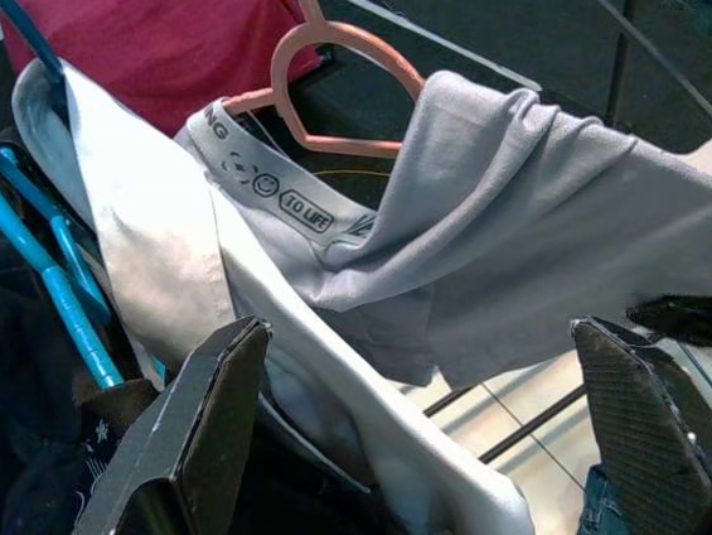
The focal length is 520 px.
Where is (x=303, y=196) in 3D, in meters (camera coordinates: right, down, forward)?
(-0.032, -0.042, 0.305)

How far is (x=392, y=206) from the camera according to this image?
254mm

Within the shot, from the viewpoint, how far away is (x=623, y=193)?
0.735ft

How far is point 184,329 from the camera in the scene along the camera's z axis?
0.621ft

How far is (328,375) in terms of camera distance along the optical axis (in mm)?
187

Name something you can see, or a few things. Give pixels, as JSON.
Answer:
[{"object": "shirt", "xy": [526, 246]}]

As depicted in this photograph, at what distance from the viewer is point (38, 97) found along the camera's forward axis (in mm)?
213

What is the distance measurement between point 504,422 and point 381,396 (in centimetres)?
78.7

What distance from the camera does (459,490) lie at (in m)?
0.16

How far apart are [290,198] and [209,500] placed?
0.24m

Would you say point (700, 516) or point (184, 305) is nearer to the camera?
point (700, 516)

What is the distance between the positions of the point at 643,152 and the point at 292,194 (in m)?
0.19

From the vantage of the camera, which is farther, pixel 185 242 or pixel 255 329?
pixel 185 242

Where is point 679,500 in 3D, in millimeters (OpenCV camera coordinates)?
(46, 33, 69)

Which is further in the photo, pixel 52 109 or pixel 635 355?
pixel 52 109

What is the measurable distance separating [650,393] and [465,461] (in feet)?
0.31

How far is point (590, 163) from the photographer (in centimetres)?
21.4

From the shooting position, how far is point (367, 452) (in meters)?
0.20
